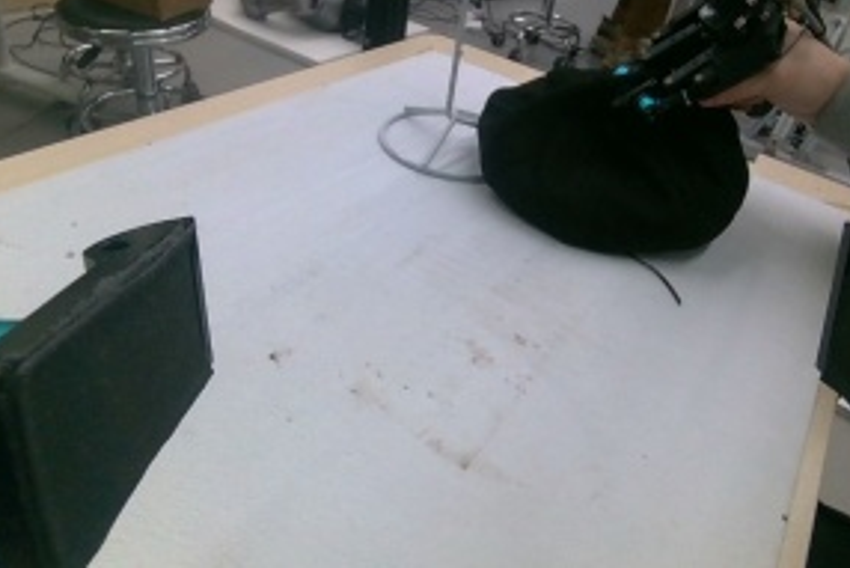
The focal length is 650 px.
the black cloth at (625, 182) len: 21.8 cm.
